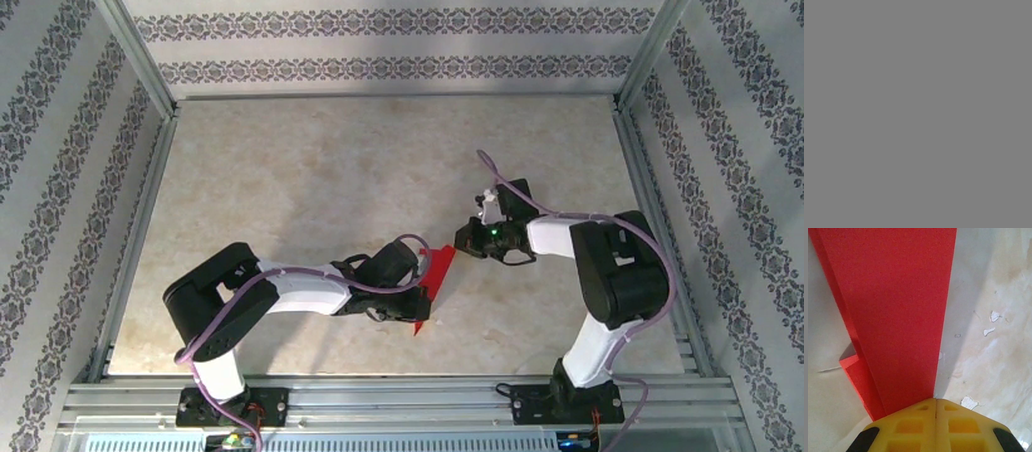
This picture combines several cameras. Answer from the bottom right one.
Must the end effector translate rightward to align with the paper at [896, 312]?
no
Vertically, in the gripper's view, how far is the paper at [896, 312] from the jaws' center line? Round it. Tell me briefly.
Move 2 inches up.
